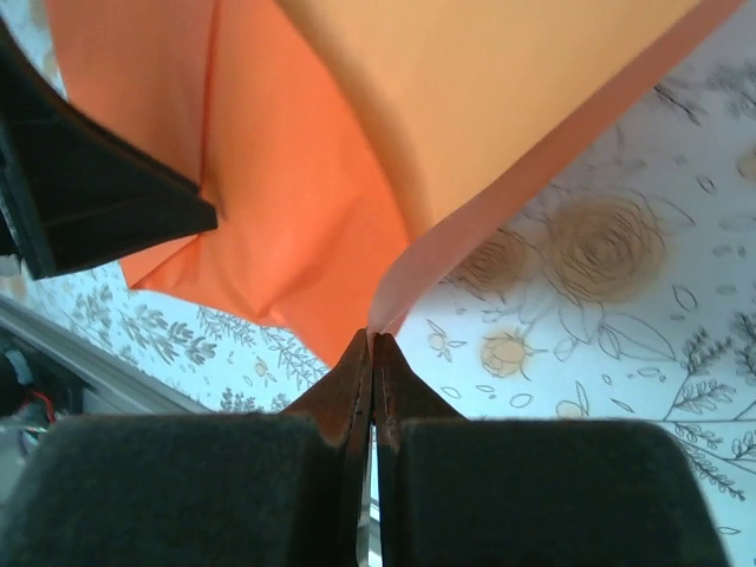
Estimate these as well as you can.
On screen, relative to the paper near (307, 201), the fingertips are lower.
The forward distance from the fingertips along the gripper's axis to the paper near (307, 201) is 0.085 m.
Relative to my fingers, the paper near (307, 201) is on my left.
